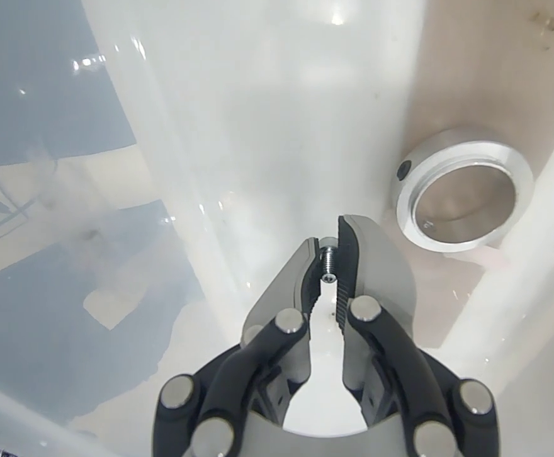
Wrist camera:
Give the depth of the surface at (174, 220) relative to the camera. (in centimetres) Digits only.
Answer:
14.4
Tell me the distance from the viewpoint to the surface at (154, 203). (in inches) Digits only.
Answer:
5.4
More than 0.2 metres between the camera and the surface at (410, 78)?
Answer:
No
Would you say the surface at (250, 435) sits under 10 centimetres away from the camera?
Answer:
Yes
